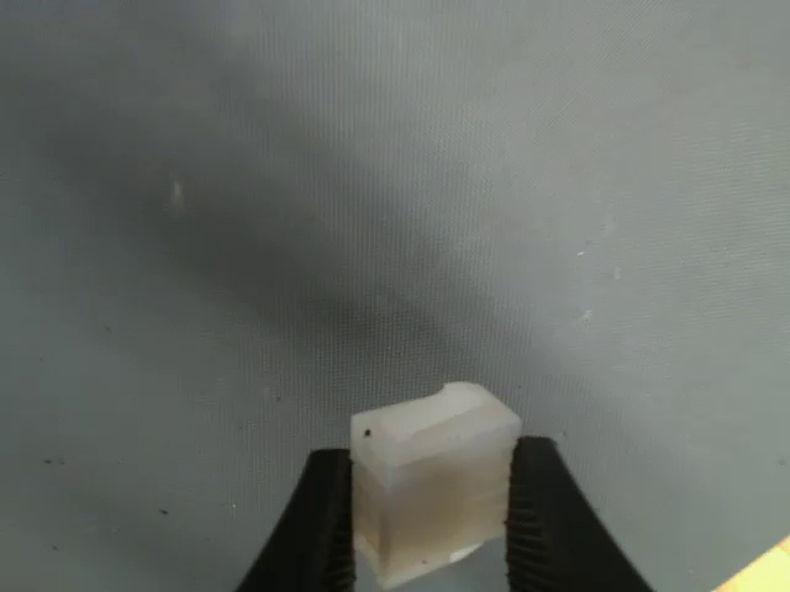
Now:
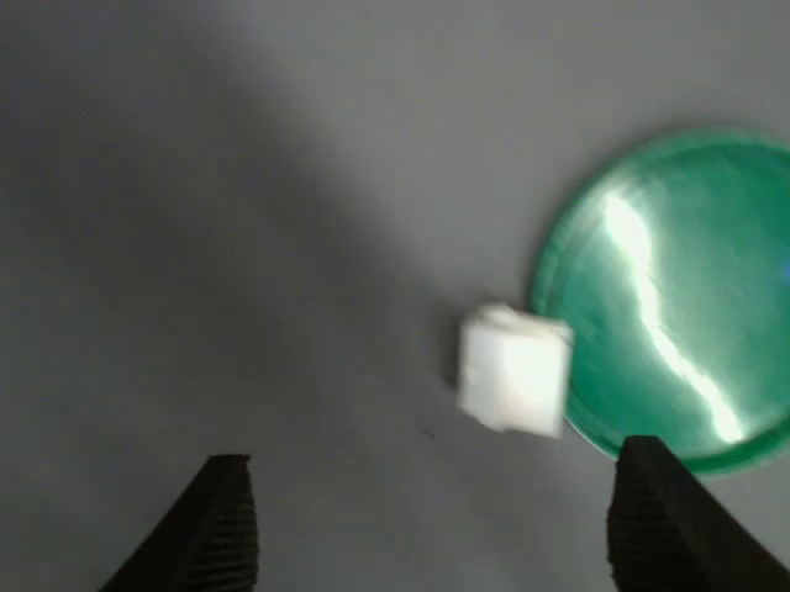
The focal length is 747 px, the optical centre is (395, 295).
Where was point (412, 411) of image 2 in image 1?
out of view
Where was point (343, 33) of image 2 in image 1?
out of view
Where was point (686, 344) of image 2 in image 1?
out of view
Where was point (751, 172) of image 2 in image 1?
out of view
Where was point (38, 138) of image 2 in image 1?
out of view
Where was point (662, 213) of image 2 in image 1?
out of view
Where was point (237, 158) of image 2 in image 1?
out of view
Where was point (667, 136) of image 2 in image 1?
out of view
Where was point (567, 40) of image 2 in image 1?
out of view
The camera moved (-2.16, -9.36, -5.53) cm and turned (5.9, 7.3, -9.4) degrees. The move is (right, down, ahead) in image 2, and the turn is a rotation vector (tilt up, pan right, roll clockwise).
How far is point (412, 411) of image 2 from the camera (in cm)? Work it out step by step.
Match in image 1: out of view, so can't triangulate
Depth by eye ≈ 19.9 cm
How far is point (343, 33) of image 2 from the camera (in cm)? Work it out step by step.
Match in image 1: out of view, so can't triangulate
Depth by eye ≈ 17.1 cm
